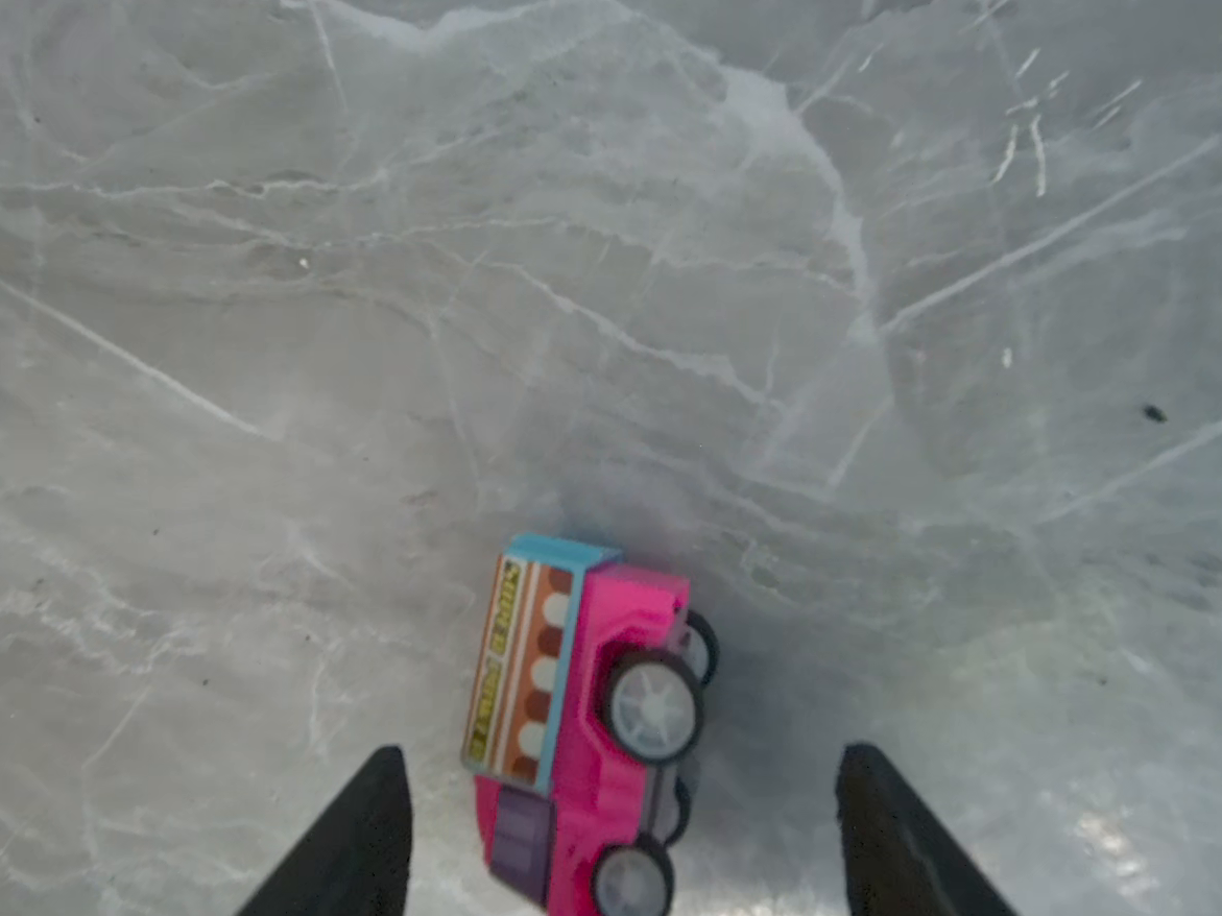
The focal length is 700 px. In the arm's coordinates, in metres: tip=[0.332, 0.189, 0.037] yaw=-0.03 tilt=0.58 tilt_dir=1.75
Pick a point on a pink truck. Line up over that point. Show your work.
Pink truck: at (597, 664)
Spot straight below the gripper: (619, 772)
Offset right in the picture ~ -0.003 m
Offset up in the picture ~ 0.013 m
Picture right, in the arm's axes = (cos(yaw), sin(yaw)) = (cos(-0.03), sin(-0.03)) = (1.000, -0.030)
Picture up, in the arm's axes = (-sin(yaw), cos(yaw)) = (0.030, 1.000)
Move = offset right * picture right + offset up * picture up = -0.003 * (1.000, -0.030) + 0.013 * (0.030, 1.000) = (-0.003, 0.013) m
Target = tip + move = (0.332, 0.189) + (-0.003, 0.013) = (0.329, 0.202) m
Length of the move = sqrt((-0.003)**2 + 0.013**2) = 0.013 m
Lined up to begin with (within 0.02 m)? 0.013 < 0.02, so yes
